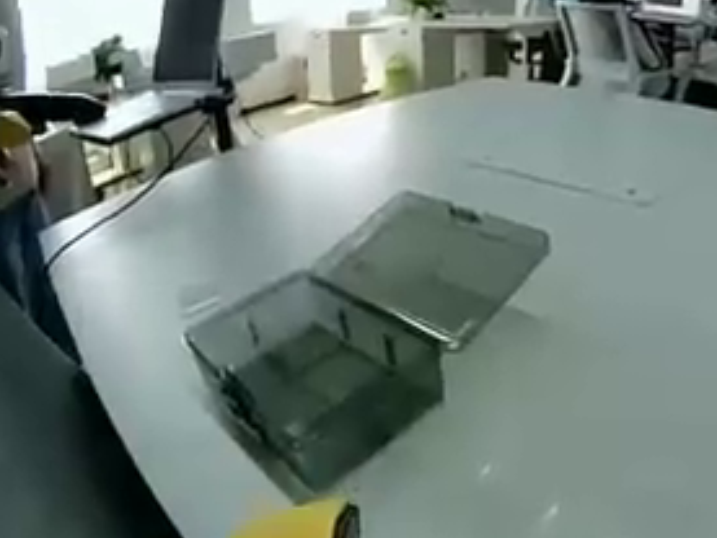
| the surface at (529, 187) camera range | 0.661m |
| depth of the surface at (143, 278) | 0.589m |
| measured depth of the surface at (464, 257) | 0.397m |
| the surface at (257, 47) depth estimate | 2.518m |
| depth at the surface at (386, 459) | 0.313m |
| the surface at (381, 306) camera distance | 0.389m |
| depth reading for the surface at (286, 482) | 0.309m |
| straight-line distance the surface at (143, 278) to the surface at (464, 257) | 0.380m |
